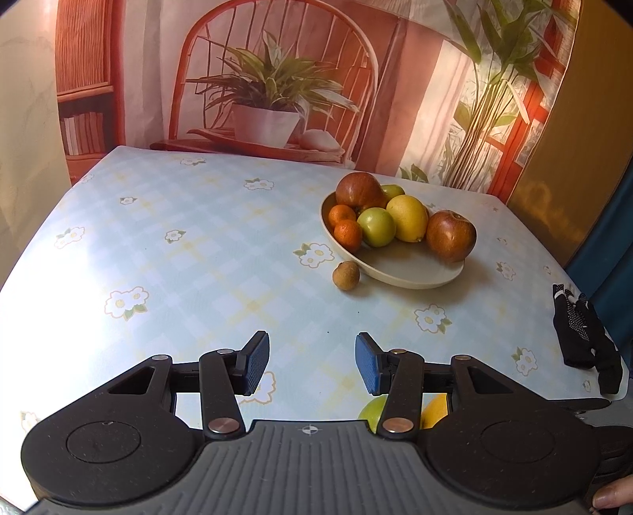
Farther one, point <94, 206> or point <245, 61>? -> Point <245, 61>
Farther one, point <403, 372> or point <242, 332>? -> Point <242, 332>
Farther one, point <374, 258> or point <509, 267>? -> Point <509, 267>
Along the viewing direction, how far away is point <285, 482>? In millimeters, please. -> Approx. 42 mm
